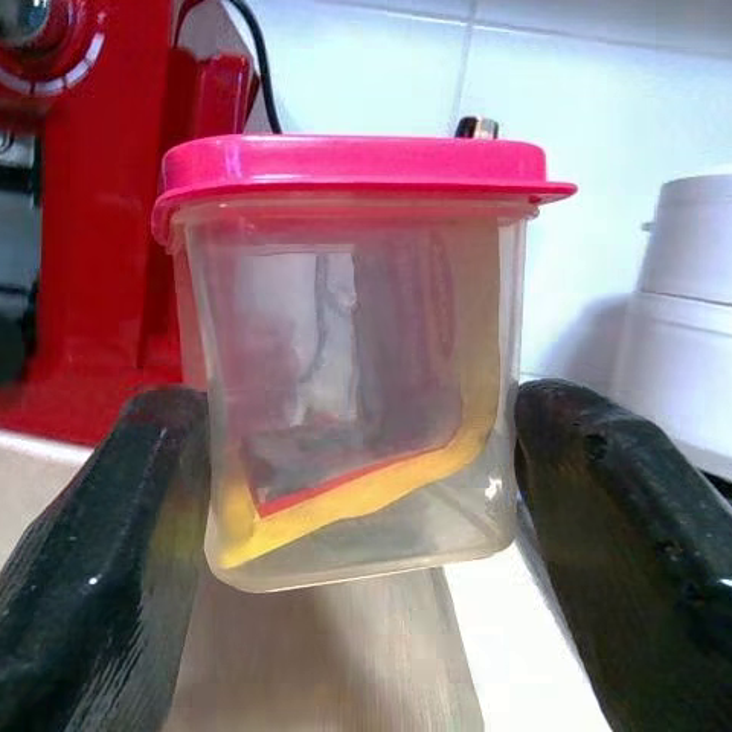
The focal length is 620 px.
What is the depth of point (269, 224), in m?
0.097
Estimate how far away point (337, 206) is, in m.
0.098
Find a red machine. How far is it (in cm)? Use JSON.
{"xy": [89, 77], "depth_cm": 32.7}
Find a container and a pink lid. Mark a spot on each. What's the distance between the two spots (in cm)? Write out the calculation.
Container: pixel (349, 266), depth ~ 10.0 cm
Pink lid: pixel (231, 163), depth ~ 9.2 cm
Offset across the image ~ 2.3 cm
Depth offset = 10.0 - 9.2 = 0.8 cm
Total distance = sqrt(offset across the image**2 + depth offset**2) = sqrt(2.3**2 + 0.8**2) = 2.4 cm
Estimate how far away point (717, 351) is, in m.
0.334
